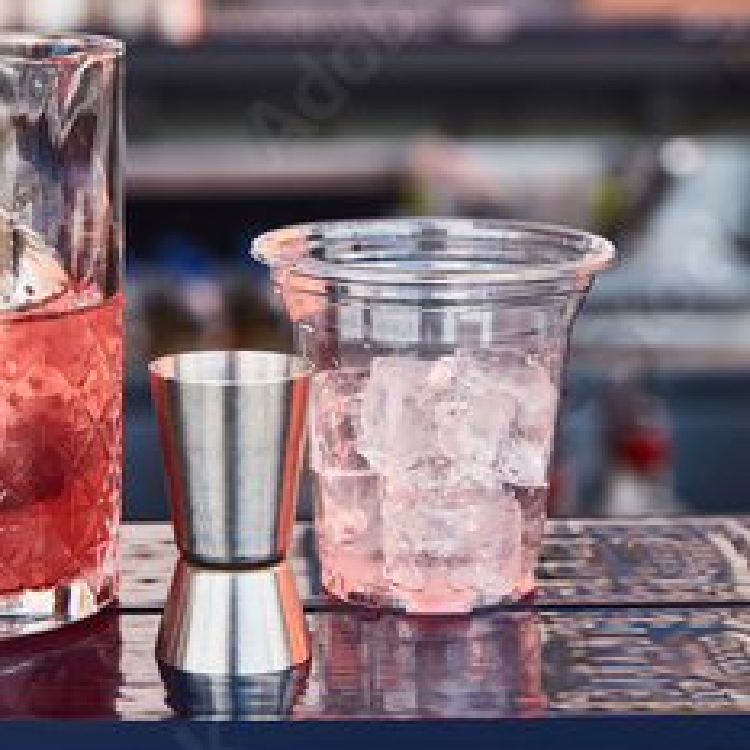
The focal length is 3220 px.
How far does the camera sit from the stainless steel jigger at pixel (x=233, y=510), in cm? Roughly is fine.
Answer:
The distance from the camera to the stainless steel jigger at pixel (x=233, y=510) is 77 cm.
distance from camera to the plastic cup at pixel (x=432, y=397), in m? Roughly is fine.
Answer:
The plastic cup at pixel (x=432, y=397) appears at a camera distance of 0.81 m.
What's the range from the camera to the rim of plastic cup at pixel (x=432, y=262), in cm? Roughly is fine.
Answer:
The depth of the rim of plastic cup at pixel (x=432, y=262) is 88 cm.
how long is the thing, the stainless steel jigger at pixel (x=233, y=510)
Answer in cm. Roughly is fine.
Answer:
The object referred to as the stainless steel jigger at pixel (x=233, y=510) is roughly 8 cm long.
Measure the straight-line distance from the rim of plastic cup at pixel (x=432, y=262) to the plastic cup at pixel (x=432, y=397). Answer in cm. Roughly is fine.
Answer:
Straight-line distance, the rim of plastic cup at pixel (x=432, y=262) to the plastic cup at pixel (x=432, y=397): 8 cm.
